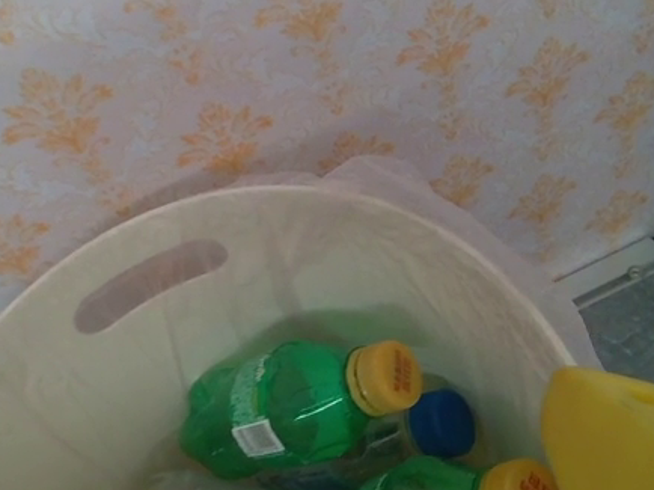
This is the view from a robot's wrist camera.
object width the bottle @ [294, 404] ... 5.8cm
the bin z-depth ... 31.4cm
